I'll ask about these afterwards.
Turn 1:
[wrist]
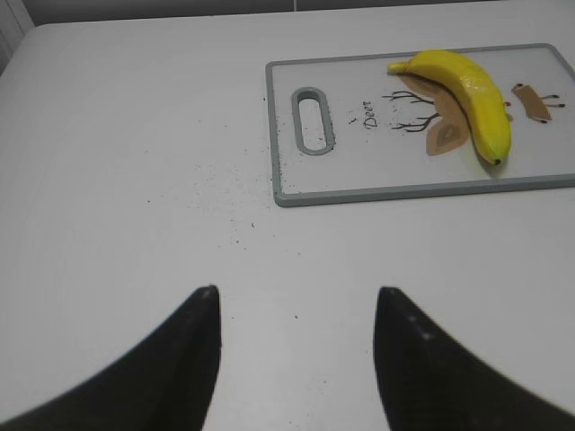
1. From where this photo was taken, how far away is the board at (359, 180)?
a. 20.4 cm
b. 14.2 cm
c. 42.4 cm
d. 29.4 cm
c.
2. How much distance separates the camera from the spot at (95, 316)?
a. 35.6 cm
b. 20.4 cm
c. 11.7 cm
a.
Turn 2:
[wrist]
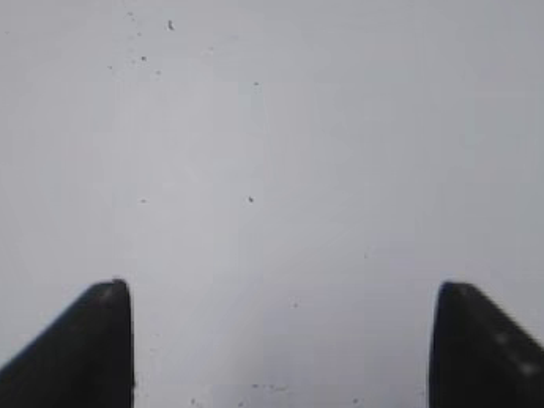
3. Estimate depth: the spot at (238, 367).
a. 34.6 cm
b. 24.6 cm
a.
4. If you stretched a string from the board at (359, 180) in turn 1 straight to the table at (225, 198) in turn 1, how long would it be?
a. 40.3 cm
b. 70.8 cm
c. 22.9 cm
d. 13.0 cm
d.
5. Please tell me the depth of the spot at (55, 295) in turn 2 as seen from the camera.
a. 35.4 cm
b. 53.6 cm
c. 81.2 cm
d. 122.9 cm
a.
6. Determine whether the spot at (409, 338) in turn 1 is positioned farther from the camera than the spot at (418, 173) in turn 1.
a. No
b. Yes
a.
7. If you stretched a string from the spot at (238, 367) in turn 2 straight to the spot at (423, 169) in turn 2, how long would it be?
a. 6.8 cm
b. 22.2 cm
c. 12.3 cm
c.
